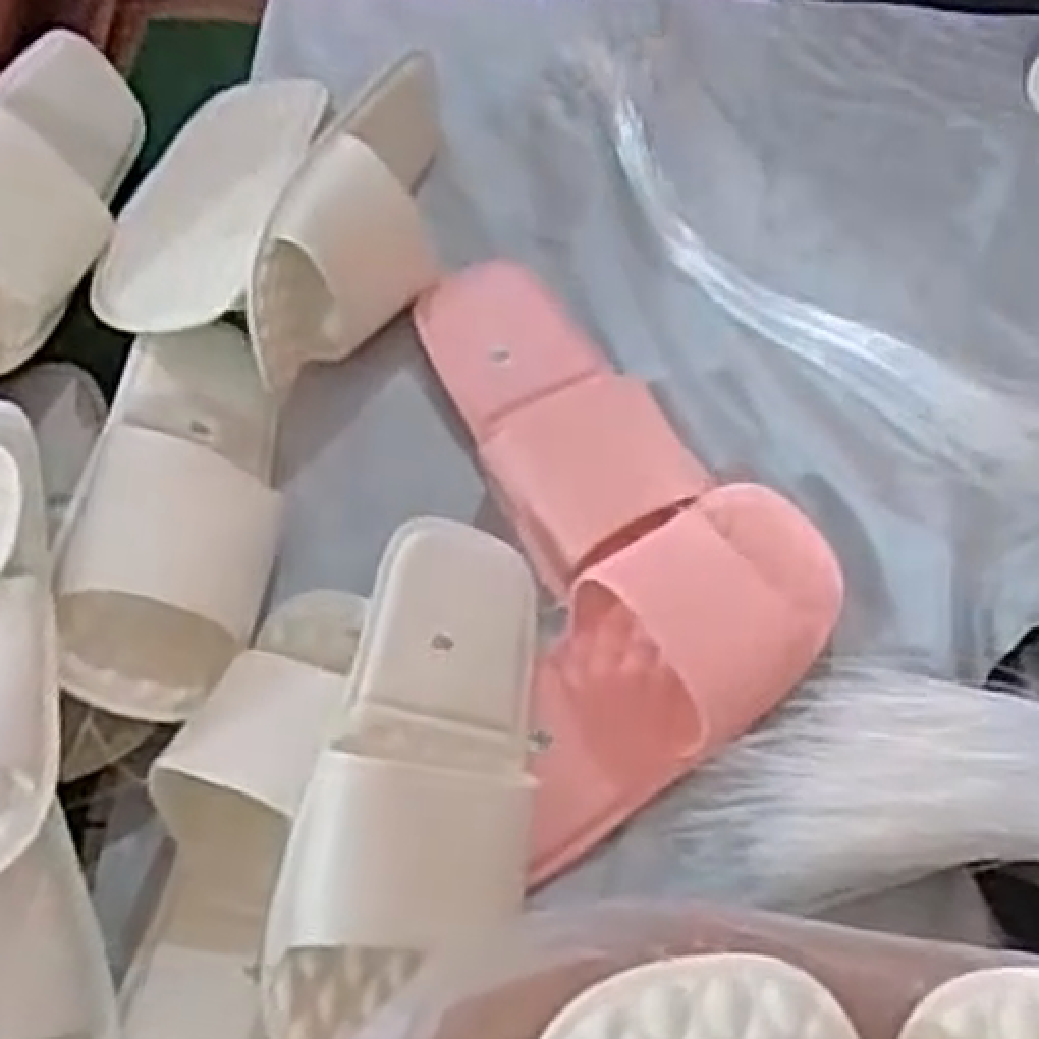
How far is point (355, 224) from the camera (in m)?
0.76
